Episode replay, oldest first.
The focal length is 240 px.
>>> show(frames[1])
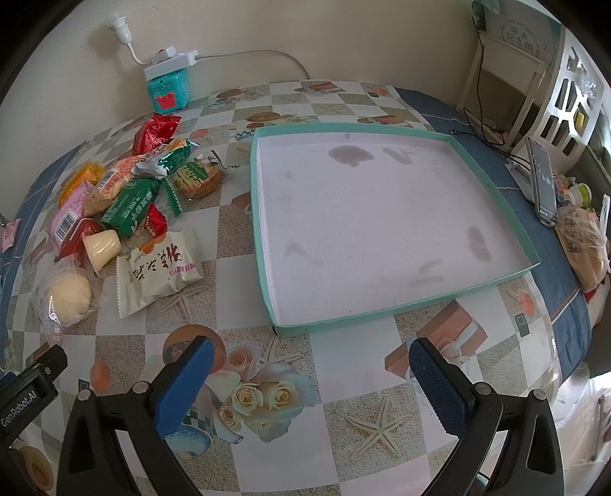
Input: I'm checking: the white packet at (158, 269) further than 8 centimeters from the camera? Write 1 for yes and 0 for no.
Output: 1
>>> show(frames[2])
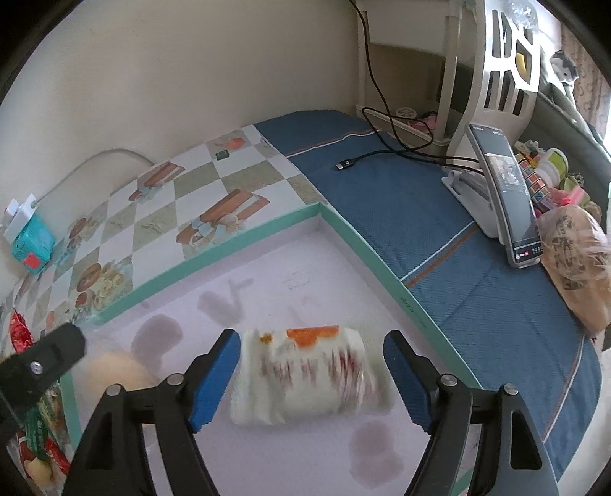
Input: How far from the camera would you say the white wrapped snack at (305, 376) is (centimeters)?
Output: 11.9 centimeters.
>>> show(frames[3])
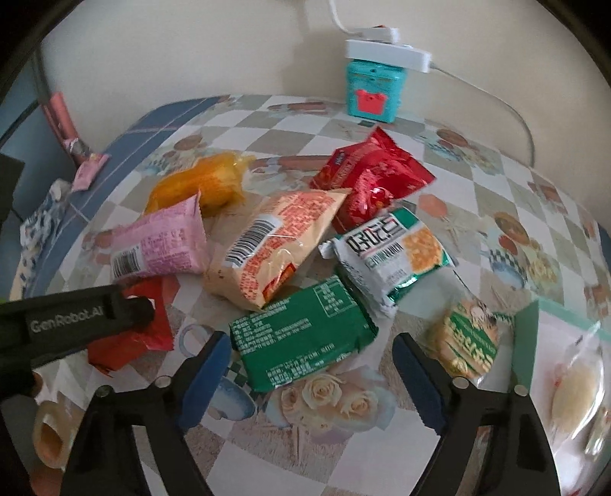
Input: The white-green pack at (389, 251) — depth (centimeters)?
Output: 13.7 centimeters.
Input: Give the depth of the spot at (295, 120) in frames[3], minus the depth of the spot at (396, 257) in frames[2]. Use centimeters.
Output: 9.0 centimeters.
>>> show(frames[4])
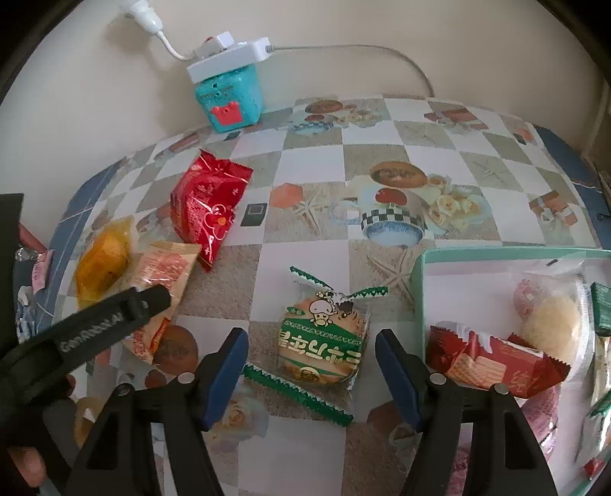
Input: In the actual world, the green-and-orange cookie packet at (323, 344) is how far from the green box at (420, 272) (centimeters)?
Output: 6.4 centimeters.
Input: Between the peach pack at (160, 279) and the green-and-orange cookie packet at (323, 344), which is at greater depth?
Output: The peach pack.
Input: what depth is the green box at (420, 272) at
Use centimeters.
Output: 11.5 centimeters.
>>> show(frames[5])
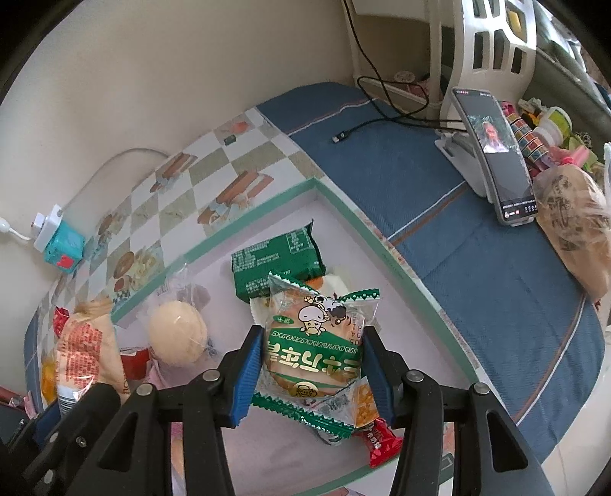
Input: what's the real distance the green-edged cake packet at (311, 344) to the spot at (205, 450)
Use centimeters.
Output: 7.0 centimeters.
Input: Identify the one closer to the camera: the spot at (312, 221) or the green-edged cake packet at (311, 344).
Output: The green-edged cake packet at (311, 344).
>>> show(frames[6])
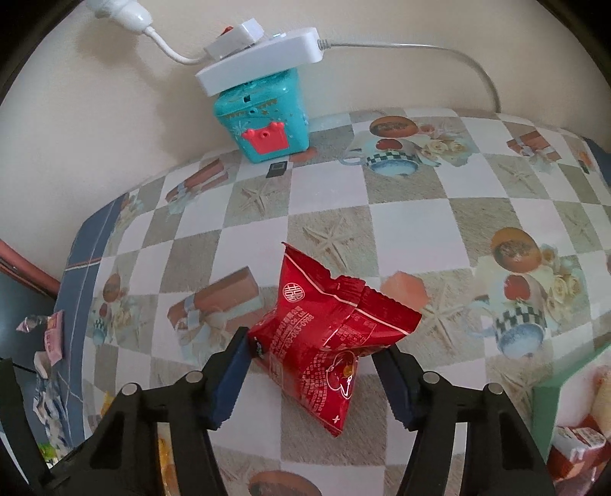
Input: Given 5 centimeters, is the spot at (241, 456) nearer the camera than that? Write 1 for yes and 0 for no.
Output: 0
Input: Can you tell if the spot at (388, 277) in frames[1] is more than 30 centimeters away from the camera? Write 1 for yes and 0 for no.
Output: 0
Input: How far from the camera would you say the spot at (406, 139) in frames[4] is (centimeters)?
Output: 21.4 centimeters.
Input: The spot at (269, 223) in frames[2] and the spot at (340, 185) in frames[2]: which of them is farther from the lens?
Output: The spot at (340, 185) in frames[2].
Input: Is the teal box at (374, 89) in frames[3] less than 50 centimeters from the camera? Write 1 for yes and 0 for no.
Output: 1
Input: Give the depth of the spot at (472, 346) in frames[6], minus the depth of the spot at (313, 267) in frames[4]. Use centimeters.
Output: -4.7 centimeters.
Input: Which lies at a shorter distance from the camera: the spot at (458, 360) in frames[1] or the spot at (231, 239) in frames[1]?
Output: The spot at (458, 360) in frames[1].
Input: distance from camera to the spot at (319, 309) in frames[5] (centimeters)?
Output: 11.5 centimeters.
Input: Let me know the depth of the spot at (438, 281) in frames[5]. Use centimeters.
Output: 17.8 centimeters.
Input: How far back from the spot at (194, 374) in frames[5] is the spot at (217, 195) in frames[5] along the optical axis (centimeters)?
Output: 9.4 centimeters.
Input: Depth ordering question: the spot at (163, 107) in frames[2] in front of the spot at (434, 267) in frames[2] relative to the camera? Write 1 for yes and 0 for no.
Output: 0
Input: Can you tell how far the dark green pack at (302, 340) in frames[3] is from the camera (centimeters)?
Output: 11.5 centimeters.
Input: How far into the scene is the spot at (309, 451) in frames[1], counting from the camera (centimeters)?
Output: 11.9 centimeters.
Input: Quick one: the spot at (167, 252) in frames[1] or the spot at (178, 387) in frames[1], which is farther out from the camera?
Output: The spot at (167, 252) in frames[1].
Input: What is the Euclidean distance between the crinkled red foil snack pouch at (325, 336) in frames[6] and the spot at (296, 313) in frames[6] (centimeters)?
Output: 1.5 centimeters.
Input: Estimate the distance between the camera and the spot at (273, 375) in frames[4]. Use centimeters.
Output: 12.0 centimeters.
